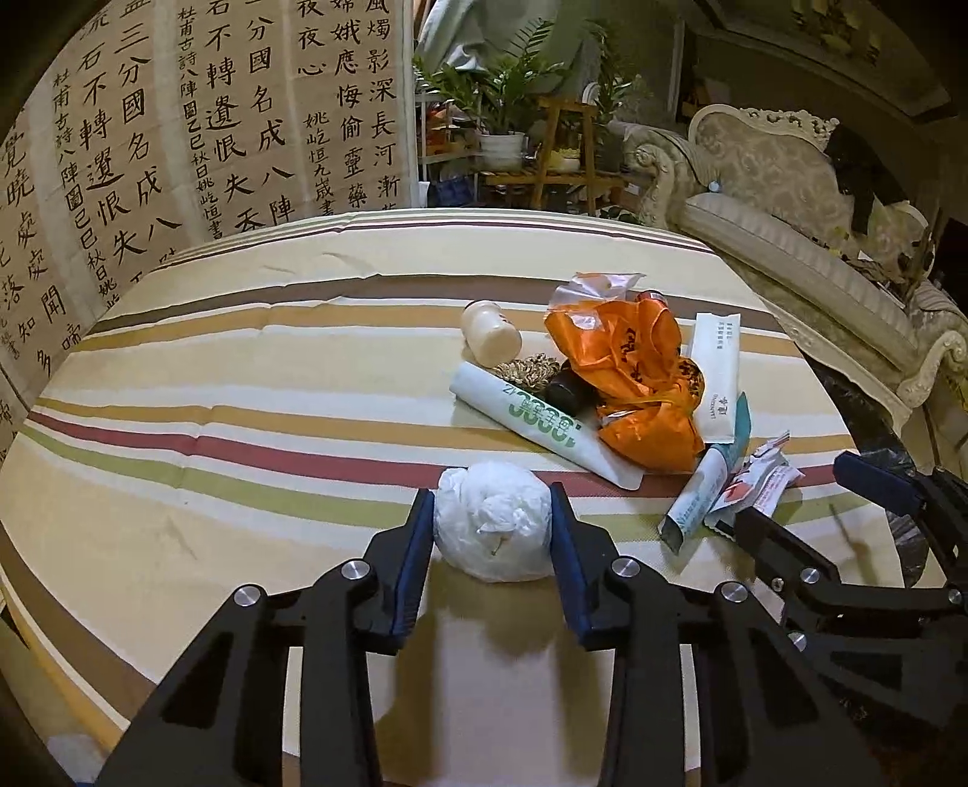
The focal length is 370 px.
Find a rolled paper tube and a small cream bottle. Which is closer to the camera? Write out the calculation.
Rolled paper tube: at (533, 418), depth ≈ 15.8 cm
Small cream bottle: at (490, 339), depth ≈ 18.0 cm
Depths: 15.8 < 18.0
Closer: rolled paper tube
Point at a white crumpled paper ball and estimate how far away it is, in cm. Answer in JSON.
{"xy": [493, 524], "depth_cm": 10.5}
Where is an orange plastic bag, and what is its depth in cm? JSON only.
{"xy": [630, 376], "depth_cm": 14.7}
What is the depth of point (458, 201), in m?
1.318
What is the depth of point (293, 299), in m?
0.244
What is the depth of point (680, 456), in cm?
12.8
